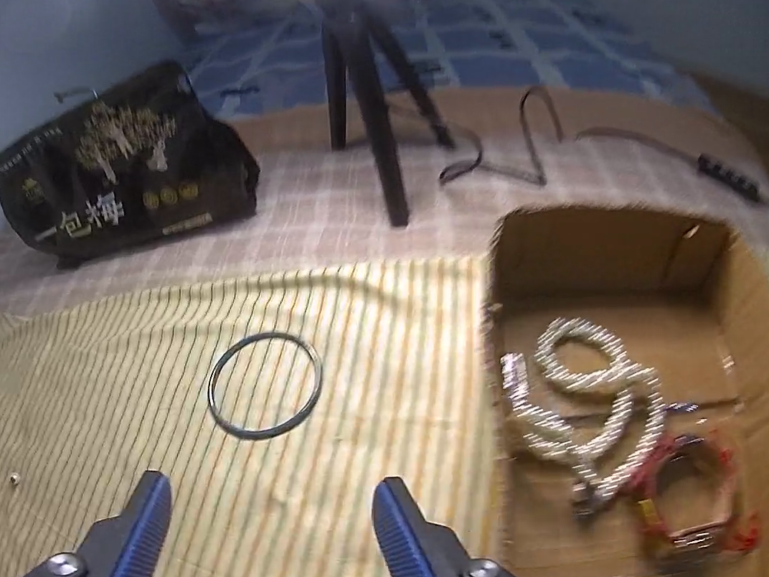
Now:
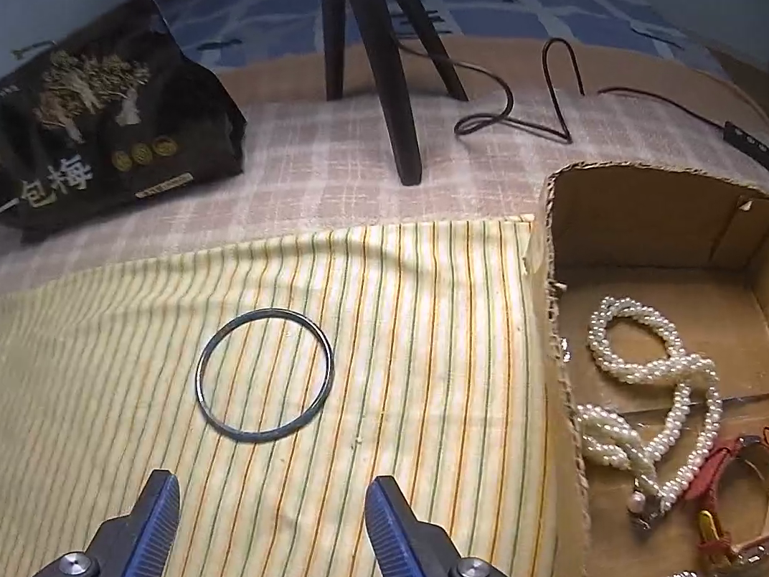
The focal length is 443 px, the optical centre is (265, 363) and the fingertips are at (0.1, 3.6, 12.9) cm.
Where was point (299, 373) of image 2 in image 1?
[294, 383]
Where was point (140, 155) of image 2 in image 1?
[167, 196]
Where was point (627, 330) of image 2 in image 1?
[575, 347]
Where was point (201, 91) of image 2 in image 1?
[220, 143]
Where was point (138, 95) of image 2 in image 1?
[166, 145]
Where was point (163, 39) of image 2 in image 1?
[188, 98]
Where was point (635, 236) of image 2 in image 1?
[586, 266]
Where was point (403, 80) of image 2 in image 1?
[391, 137]
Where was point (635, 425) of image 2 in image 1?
[577, 427]
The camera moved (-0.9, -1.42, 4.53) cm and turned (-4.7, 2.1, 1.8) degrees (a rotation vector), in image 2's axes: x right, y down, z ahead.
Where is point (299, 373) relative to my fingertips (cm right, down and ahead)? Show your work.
Match in image 1: (294, 383)
Lens distortion: small
Without the rotation = (294, 383) rotated by (4.7, -2.1, -1.8) degrees = (278, 346)
Shift in y = 346 − 373 = -27 px
Pixels from centre = 346 − 363 = -17 px
Depth = (focal length × move down − pixels from centre × move ahead) / shift = (443 × (-1.42) − (-17) × 4.53) / (-27) = (-629.06 − (-77.01)) / (-27) = -552.05 / (-27) = 20.4 cm
Right of the camera = (x − centre x) × depth / focal length = (299 − 265) × 20.4 / 443 = 1.6 cm
Down from the camera = (y − centre y) × depth / focal length = (373 − 363) × 20.4 / 443 = 0.5 cm
Offset = (right, down, depth) − fingertips = (1.6, 0.5, 20.4) − (0.1, 3.6, 12.9) = (1.5, -3.1, 7.5) cm
If I closed now, would that point be between the fingertips? no
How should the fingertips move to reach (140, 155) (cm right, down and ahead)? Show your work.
Match in image 1: (167, 196)
Lens distortion: too large to triangulate
Depth by eye ≈ 28.1 cm
Right of the camera ≈ -8.9 cm
Down from the camera ≈ -14.8 cm
Offset = (right, down, depth) − fingertips = (-8.9, -14.8, 28.1) − (0.1, 3.6, 12.9) = (-9.0, -18.4, 15.2) cm
If I closed now, would that point be between the fingertips? no
